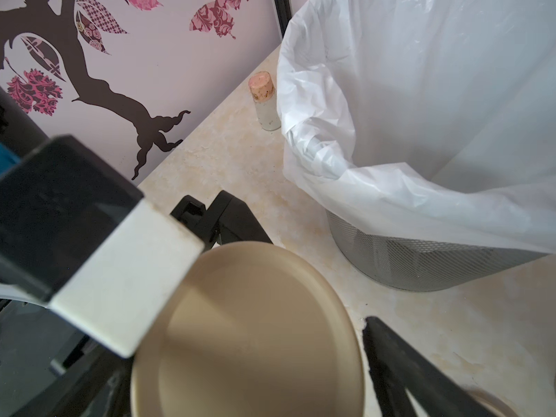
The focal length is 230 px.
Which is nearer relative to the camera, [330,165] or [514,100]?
[330,165]

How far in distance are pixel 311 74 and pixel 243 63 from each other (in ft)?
2.064

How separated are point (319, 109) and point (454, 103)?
20.6cm

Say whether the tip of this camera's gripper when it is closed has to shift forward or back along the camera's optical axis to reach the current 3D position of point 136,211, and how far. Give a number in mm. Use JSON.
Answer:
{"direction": "back", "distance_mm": 40}

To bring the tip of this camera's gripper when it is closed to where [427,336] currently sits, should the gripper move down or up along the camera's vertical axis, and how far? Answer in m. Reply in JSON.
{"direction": "down", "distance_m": 0.107}

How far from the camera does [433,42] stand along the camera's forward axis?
0.838 feet

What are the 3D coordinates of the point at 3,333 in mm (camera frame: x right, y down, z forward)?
(-674, 287, 503)

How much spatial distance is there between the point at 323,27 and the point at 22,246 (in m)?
0.265

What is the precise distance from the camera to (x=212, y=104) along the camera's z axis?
697 millimetres

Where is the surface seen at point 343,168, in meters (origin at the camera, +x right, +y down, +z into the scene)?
(0.036, -0.022, 0.137)

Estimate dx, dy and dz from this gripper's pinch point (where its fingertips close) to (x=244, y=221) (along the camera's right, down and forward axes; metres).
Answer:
(-0.010, -0.040, 0.050)

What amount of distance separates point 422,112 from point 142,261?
0.340 metres

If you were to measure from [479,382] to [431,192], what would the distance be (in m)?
0.318

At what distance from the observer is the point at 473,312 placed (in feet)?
1.106

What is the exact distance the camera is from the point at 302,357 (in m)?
0.087

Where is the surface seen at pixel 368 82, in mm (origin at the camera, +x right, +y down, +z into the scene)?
(102, -137, 282)

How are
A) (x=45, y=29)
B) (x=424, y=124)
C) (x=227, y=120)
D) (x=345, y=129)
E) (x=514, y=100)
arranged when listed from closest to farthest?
1. (x=345, y=129)
2. (x=514, y=100)
3. (x=424, y=124)
4. (x=45, y=29)
5. (x=227, y=120)

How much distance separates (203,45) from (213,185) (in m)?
0.358

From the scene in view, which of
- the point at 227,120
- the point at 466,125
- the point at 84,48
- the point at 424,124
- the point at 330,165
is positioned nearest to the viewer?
the point at 330,165

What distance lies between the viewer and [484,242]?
134 mm

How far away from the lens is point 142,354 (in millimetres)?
75

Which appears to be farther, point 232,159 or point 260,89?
point 232,159

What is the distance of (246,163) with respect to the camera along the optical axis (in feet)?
1.770

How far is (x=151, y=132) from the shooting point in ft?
1.993

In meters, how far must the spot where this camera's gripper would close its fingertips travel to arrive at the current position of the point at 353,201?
0.087

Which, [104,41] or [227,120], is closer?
[104,41]

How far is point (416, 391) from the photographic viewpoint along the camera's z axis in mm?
74
